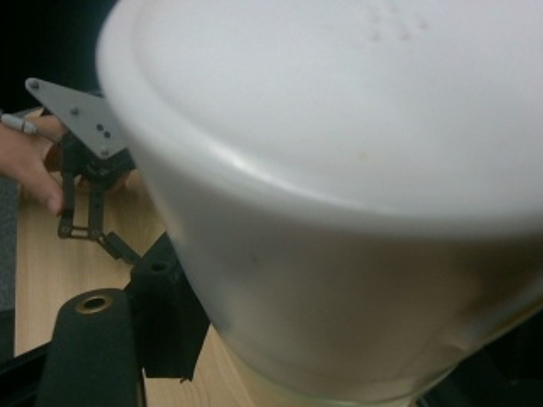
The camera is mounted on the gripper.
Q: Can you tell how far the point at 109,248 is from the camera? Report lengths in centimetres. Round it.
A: 33
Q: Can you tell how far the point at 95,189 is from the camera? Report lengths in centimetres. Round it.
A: 33
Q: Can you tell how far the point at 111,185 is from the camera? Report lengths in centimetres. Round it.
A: 35
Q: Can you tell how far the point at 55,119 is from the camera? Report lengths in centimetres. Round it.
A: 35
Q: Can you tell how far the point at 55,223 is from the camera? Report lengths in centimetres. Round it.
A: 38
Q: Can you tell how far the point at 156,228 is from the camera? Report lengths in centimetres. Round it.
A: 35
